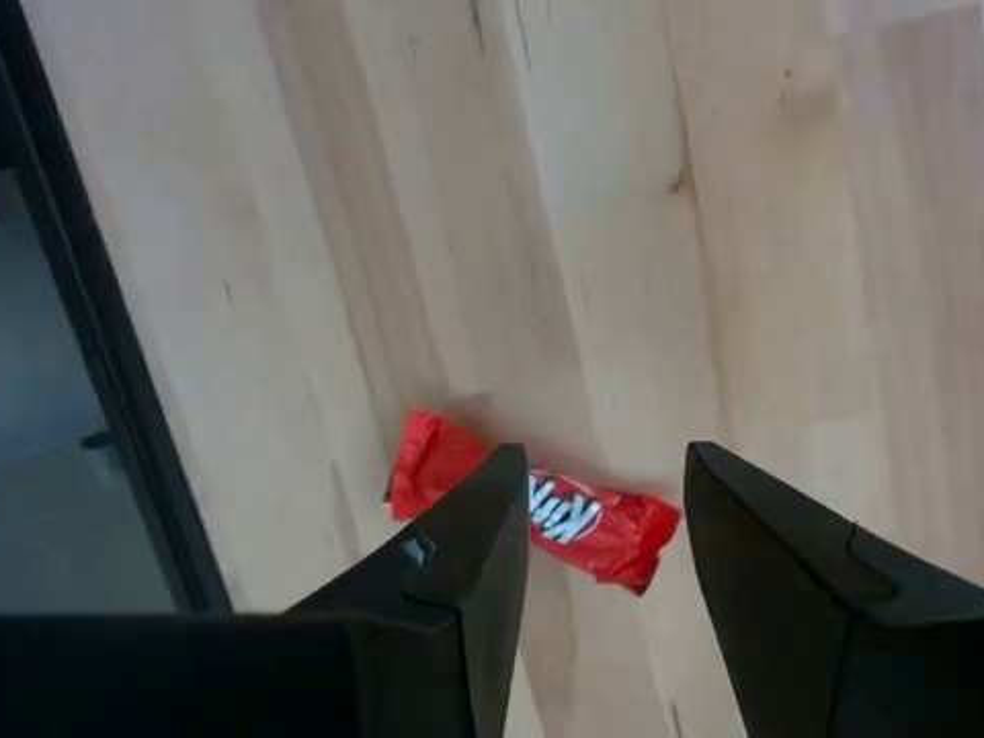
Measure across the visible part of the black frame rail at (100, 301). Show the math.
Physical size: about 1.8 cm
Opposite edges: (69, 313), (121, 294)
Apparent size = sqrt((121 - 69)^2 + (313 - 294)^2) = 55 px
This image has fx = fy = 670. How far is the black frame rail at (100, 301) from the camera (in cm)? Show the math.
Depth = focal length * physical size / apparent size = 670 * 1.8 / 55 = 21.9 cm
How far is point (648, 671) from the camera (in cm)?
23.4
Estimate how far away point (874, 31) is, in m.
0.189
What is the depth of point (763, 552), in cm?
7.8
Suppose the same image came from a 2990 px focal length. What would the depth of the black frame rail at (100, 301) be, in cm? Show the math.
Depth = focal length * physical size / apparent size = 2990 * 1.8 / 55 = 97.9 cm
